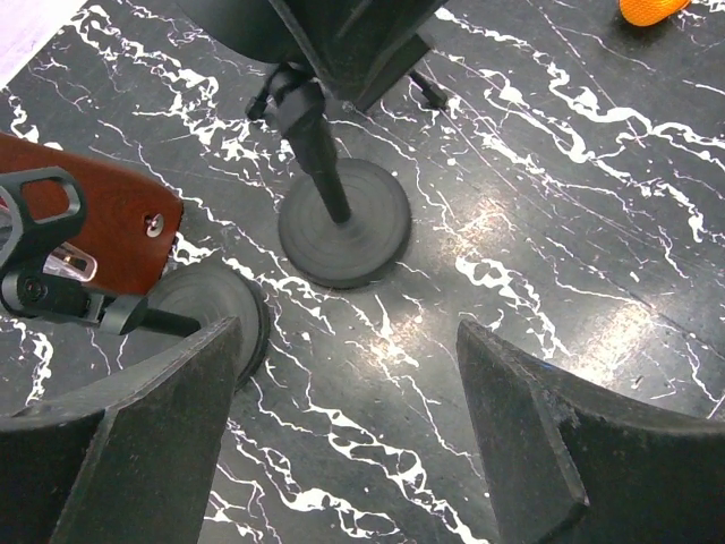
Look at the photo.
If you faced the camera, which of your ears, right or left, would be nearer to the clip stand near (193, 297)?
(A) right
(B) left

A

If this photo were printed mirror-reversed across a two-page spread, which page would the clip stand near (193, 297) be on, left or right?
(A) right
(B) left

A

